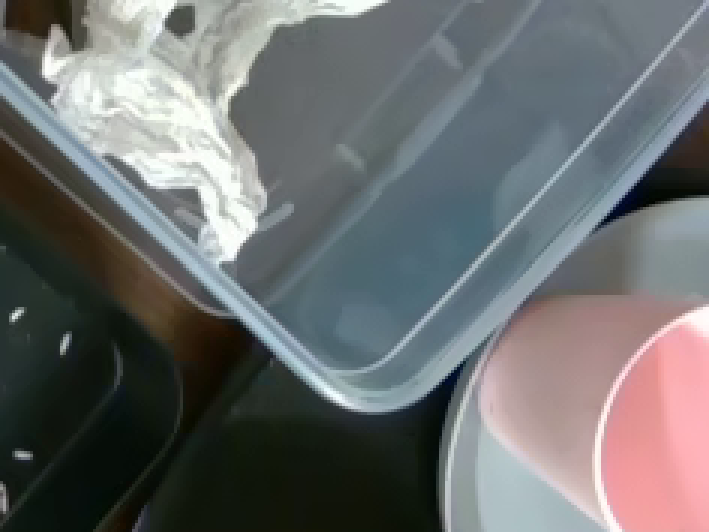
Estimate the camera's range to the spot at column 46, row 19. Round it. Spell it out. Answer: twenty-four centimetres
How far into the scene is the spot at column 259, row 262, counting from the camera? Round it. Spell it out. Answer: thirty-two centimetres
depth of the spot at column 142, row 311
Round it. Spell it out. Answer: thirty-one centimetres
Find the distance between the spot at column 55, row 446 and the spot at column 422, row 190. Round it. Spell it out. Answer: fourteen centimetres
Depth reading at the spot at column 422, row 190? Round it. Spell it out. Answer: thirty-one centimetres
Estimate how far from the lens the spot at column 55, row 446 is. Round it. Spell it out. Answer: thirty centimetres
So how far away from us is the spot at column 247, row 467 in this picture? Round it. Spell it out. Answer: thirty-three centimetres
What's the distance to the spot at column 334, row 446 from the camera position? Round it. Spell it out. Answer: thirty-four centimetres
